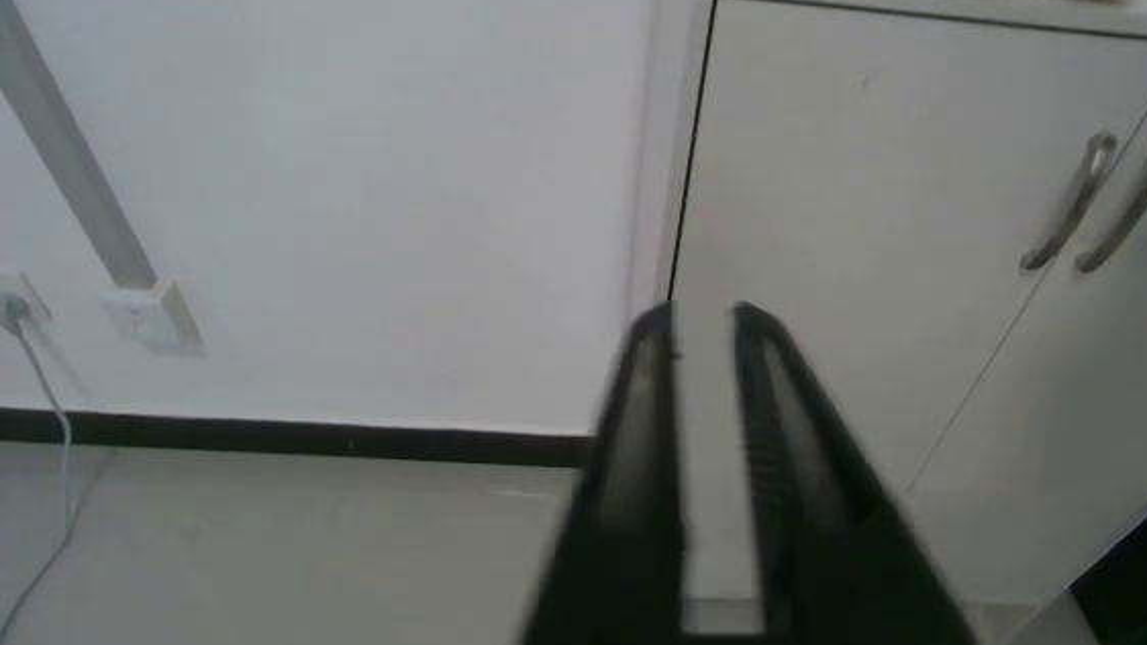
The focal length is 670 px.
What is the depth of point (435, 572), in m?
0.76
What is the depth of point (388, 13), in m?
0.52
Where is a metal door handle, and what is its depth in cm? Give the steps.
Pixel: (1099, 154)
Opposite edges: (1034, 267), (1111, 135)
Span in pixels = √((1111 − 1034)² + (267 − 135)²) = 153 px
Physical span ≈ 7.7 cm
Depth = focal length × physical span / span in pixels = 670 × 7.7 / 153 = 33.7 cm
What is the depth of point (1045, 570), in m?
0.64
